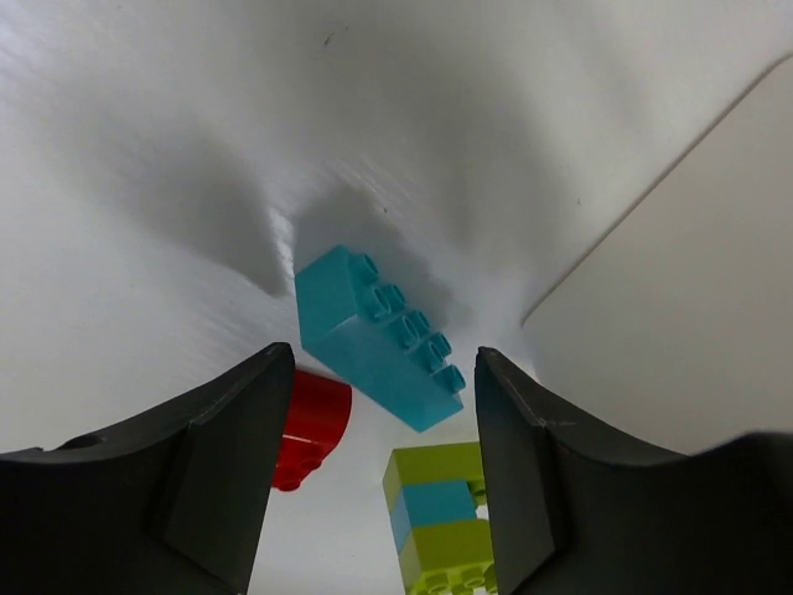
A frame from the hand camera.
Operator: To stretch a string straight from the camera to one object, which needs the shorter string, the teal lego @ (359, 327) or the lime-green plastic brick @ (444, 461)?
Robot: The teal lego.
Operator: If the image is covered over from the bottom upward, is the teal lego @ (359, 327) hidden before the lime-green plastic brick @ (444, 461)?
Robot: No.
